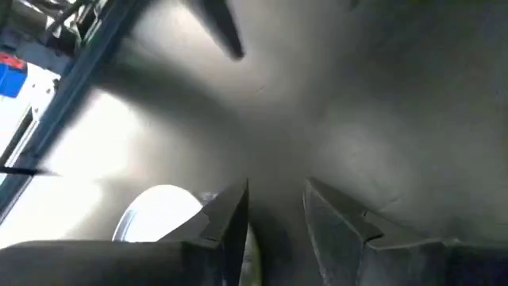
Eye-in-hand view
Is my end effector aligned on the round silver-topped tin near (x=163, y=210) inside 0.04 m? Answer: no
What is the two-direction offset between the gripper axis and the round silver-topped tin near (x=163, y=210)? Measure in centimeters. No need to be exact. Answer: left: 7 cm, then down: 4 cm
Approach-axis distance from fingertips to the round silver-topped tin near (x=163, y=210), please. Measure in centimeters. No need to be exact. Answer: 4 cm
